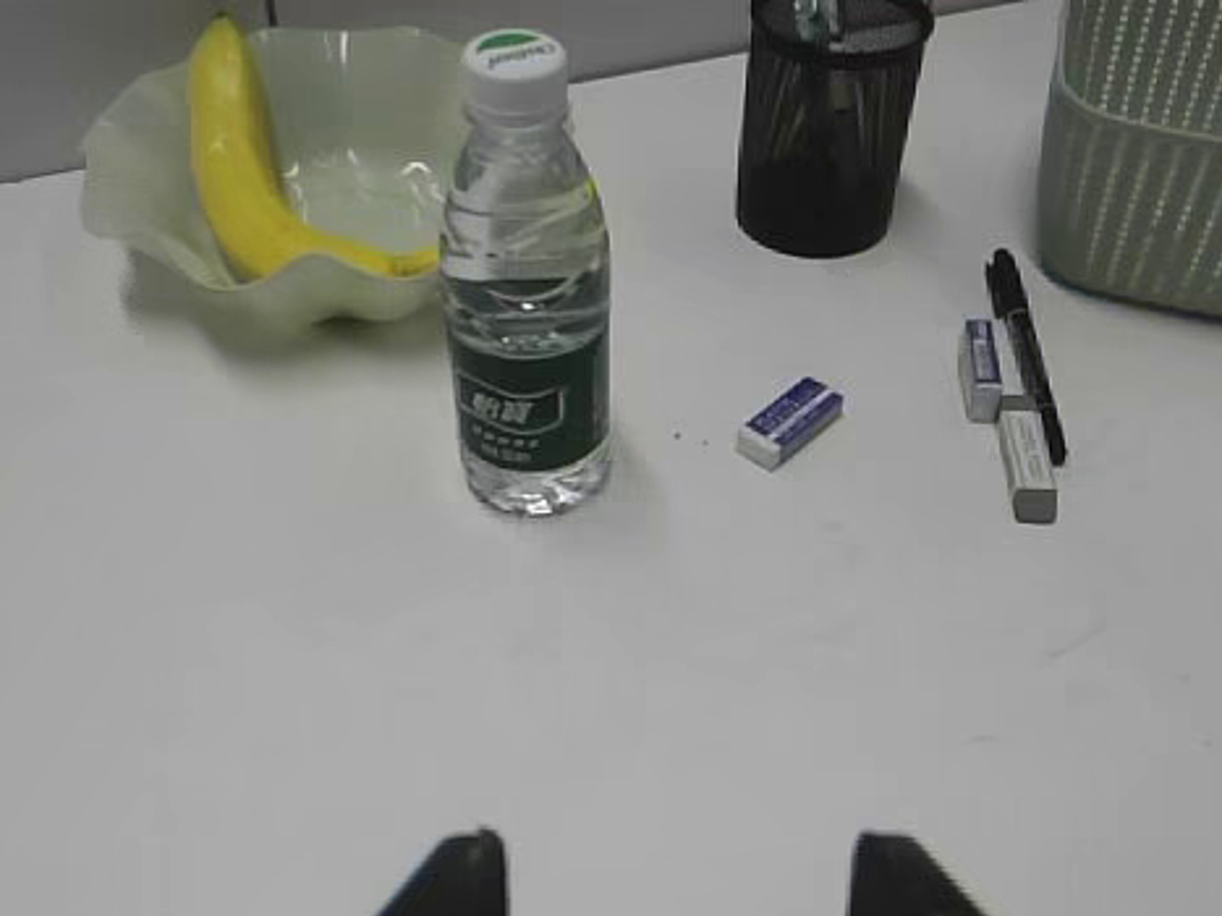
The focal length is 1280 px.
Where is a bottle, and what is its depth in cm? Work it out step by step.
Location: (527, 289)
Edges: (440, 273), (611, 273)
Apparent size = 611 − 440 = 171 px
True size ≈ 5.6 cm
Depth = focal length × true size ÷ apparent size = 1280 × 5.6 ÷ 171 = 41.9 cm
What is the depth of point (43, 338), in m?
0.555
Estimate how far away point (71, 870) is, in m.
0.385
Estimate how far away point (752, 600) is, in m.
0.467
